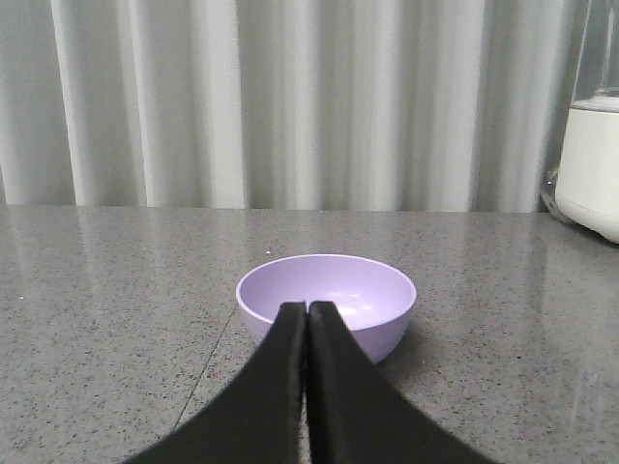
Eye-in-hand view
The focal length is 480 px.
Prompt: What is the distance between the camera and pixel (241, 108) in cm?
Response: 74 centimetres.

Prompt: Please determine whether pixel (582, 392) is closer to the camera than pixel (288, 425).
Response: No.

Prompt: How far back from the lens is pixel (536, 40) in cm?
Response: 71 centimetres.

Prompt: I want to know how far pixel (408, 211) is from the camera. I need it in cm.
Response: 79 centimetres.

Prompt: How far is pixel (408, 211) to pixel (582, 392) in cm?
Response: 48 centimetres.

Prompt: Give me the depth of pixel (469, 82). I need it in cm.
Response: 71 centimetres.

Prompt: Estimate the camera's range to pixel (131, 164). I need it in cm.
Response: 83 centimetres.

